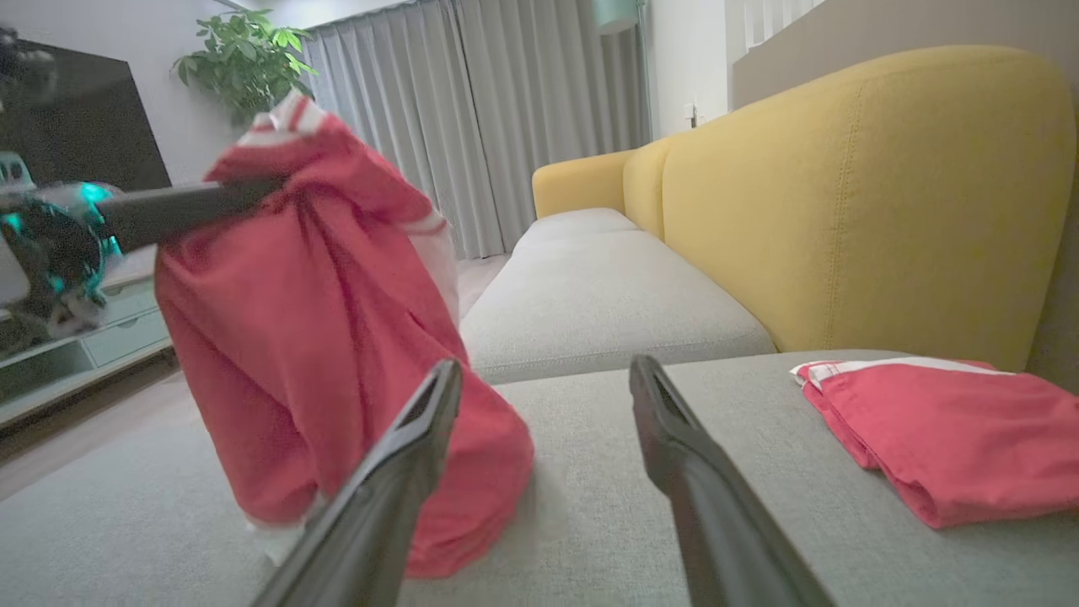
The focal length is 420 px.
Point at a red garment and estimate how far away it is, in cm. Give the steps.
Position in the image: (313, 327)
Endpoints: (198, 404), (445, 305)
Size in the image = √((445 − 198)² + (404 − 305)²) = 266 px
Real size ≈ 12.9 cm
Distance from the camera = focal length × real size ÷ size in the image = 420 × 12.9 ÷ 266 = 20.4 cm
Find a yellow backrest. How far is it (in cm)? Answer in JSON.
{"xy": [866, 195], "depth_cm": 47.9}
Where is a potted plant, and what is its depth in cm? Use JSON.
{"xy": [249, 70], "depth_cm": 260.8}
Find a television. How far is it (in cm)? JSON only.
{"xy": [95, 99], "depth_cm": 189.5}
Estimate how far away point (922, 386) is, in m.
0.29
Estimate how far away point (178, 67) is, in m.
2.44
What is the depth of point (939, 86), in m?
0.44
